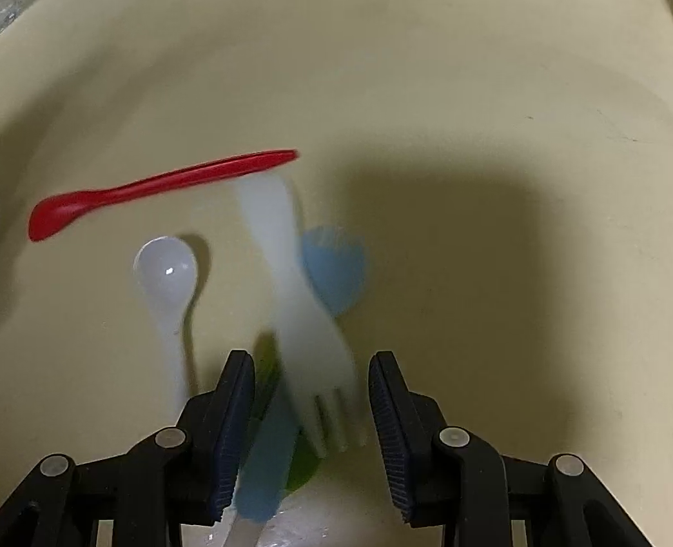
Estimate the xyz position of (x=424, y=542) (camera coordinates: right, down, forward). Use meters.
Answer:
(0.033, 0.094, 0.114)

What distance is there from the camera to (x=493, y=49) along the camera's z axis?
0.185 metres

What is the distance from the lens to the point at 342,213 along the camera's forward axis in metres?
0.156

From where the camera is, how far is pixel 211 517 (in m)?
0.067

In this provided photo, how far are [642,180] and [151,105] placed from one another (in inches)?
10.26

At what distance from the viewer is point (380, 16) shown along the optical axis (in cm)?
19.5

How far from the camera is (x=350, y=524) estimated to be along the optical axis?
0.117 m

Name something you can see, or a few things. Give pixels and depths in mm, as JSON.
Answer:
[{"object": "red spoon", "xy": [165, 181], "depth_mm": 161}, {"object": "blue spork", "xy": [332, 268], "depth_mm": 148}, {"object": "white spoon", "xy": [172, 286], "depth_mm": 145}, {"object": "green utensil", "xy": [299, 468], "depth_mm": 125}, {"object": "cream counter", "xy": [505, 82], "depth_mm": 177}, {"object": "white fork", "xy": [305, 331], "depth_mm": 141}]

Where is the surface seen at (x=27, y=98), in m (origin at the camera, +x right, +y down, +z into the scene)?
(-0.213, -0.122, 0.194)

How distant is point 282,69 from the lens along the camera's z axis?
0.182 m

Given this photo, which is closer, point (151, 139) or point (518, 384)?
point (518, 384)

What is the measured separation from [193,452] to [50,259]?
13.9 cm

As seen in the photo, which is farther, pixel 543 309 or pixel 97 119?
pixel 97 119

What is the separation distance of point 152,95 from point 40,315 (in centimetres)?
12.8

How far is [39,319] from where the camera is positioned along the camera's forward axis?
0.144 meters

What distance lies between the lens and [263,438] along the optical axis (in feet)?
0.420

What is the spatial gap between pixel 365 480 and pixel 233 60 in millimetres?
207
